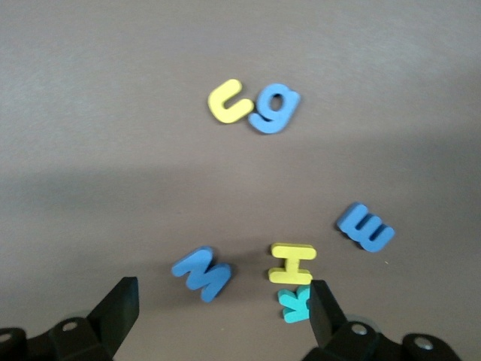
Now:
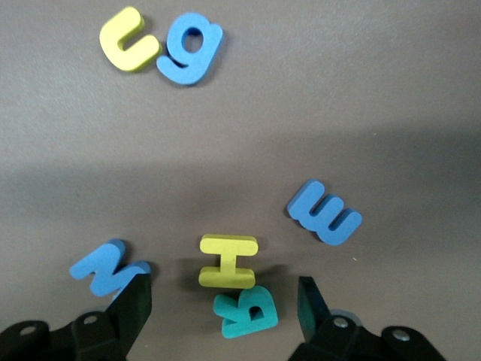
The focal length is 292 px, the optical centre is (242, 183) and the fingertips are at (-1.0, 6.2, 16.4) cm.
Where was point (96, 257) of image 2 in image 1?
[192, 260]
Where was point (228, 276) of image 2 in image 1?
[292, 275]
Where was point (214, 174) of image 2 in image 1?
[284, 197]
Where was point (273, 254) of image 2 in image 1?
[325, 258]
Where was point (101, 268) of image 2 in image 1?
[196, 268]
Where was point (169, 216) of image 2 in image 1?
[249, 229]
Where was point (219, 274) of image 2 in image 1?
[285, 273]
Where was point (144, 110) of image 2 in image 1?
[236, 150]
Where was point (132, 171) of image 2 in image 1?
[223, 194]
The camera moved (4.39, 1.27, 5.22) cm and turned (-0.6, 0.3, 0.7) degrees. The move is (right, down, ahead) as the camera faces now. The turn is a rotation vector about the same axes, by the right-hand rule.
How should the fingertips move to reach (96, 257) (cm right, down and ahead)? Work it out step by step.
Same point in image 1: (192, 260)
Lens distortion: small
Without the rotation = (192, 260) rotated by (0.6, -0.3, -0.7) degrees = (191, 257)
Parallax in x = 191 - 96 = 95 px
Pixels from centre = 191 - 242 = -51 px
Depth = (focal length * move right - pixels from centre * move ahead) / parallax = (292 * 4.39 - (-51) * 5.22) / 95 = (1281.88 - (-266.22)) / 95 = 1548.1 / 95 = 16.3 cm
Right of the camera = (x - centre x) * depth / focal length = (96 - 242) * 16.3 / 292 = -8.2 cm
Down from the camera = (y - centre y) * depth / focal length = (257 - 183) * 16.3 / 292 = 4.1 cm
From the fingertips = (right, down, depth) - fingertips = (-8.2, 4.1, 16.3) - (-1.0, 6.2, 16.4) = (-7.2, -2.1, -0.1) cm
Between the fingers? no
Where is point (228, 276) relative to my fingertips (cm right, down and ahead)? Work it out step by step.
Same point in image 1: (292, 275)
Lens distortion: small
Without the rotation = (292, 275) rotated by (0.6, -0.3, -0.7) degrees = (291, 271)
Parallax in x = 291 - 228 = 63 px
Pixels from centre = 291 - 242 = 49 px
Depth = (focal length * move right - pixels from centre * move ahead) / parallax = (292 * 4.39 - 49 * 5.22) / 63 = (1281.88 - 255.78) / 63 = 1026.1 / 63 = 16.3 cm
Right of the camera = (x - centre x) * depth / focal length = (228 - 242) * 16.3 / 292 = -0.8 cm
Down from the camera = (y - centre y) * depth / focal length = (276 - 183) * 16.3 / 292 = 5.2 cm
From the fingertips = (right, down, depth) - fingertips = (-0.8, 5.2, 16.3) - (-1.0, 6.2, 16.4) = (0.2, -1.0, -0.1) cm
Between the fingers? maybe
